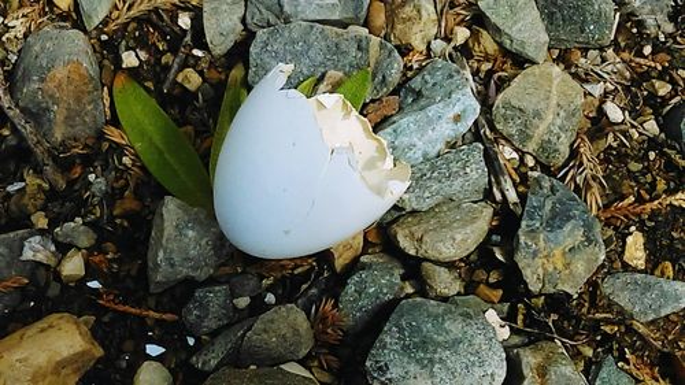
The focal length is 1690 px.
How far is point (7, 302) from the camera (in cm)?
33.4
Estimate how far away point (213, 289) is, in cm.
33.2
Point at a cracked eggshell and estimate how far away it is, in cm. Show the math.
Location: (300, 171)
Edges: (214, 182), (406, 165)
Size in the image = √((406 − 214)² + (182 − 165)²) = 193 px
Physical size ≈ 3.5 cm
Distance = focal length × physical size ÷ size in the image = 1690 × 3.5 ÷ 193 = 30.6 cm
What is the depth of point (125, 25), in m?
0.359
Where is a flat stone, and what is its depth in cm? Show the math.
Location: (324, 54)
Edges: (251, 47), (402, 63)
Size in the image = √((402 − 251)² + (63 − 47)²) = 152 px
Physical size ≈ 3.1 cm
Distance = focal length × physical size ÷ size in the image = 1690 × 3.1 ÷ 152 = 34.5 cm
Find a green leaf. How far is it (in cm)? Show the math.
Location: (160, 144)
Edges: (115, 77), (210, 211)
Size in the image = √((210 − 115)² + (211 − 77)²) = 164 px
Physical size ≈ 3.3 cm
Distance = focal length × physical size ÷ size in the image = 1690 × 3.3 ÷ 164 = 34.0 cm
